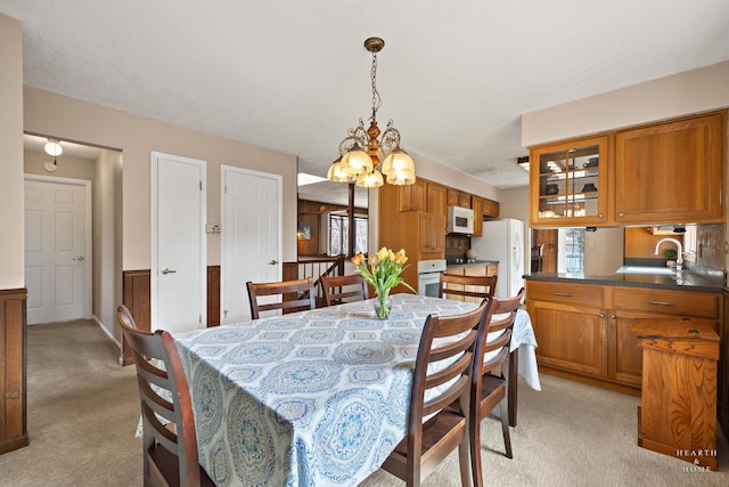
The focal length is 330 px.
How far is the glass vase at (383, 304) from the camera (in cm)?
184.8
